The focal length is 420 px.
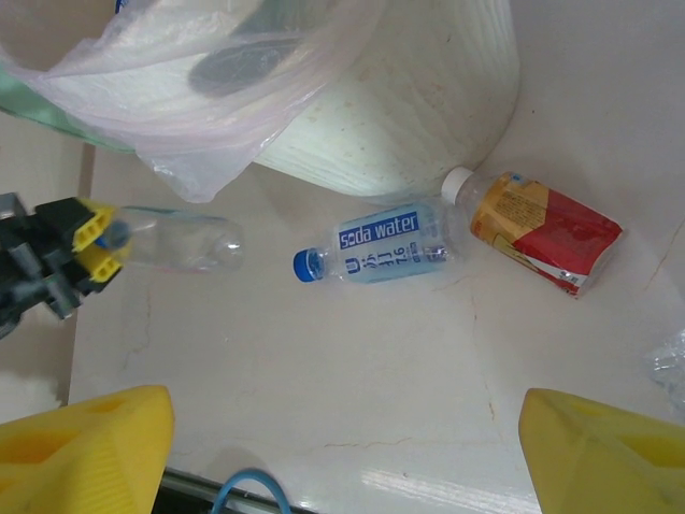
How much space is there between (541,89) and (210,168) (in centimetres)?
29.2

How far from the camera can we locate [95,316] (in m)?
0.67

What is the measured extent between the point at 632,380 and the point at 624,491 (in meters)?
0.29

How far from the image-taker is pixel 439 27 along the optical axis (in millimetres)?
210

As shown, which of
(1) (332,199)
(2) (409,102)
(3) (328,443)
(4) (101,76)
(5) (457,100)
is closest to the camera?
(4) (101,76)

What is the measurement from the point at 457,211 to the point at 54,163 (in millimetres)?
751

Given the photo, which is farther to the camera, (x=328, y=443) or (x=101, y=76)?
(x=328, y=443)

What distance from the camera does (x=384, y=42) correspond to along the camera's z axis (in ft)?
0.62

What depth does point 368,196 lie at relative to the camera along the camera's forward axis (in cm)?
36.4

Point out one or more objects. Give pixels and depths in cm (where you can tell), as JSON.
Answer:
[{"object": "red-and-yellow bottle", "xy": [537, 230], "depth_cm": 28.8}, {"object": "soda-water bottle", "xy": [370, 248]}]

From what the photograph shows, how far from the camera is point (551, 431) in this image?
83 millimetres

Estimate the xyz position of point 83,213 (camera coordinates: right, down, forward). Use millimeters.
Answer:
(-231, -39, 373)

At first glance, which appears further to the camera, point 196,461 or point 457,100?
point 196,461

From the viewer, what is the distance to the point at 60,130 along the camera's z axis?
21.80 inches

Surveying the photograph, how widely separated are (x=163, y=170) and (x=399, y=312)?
0.25 metres

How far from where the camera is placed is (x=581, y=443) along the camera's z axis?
73mm

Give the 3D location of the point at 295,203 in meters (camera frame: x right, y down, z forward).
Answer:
(-0.053, -0.060, 0.480)

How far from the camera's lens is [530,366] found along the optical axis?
32.9 centimetres
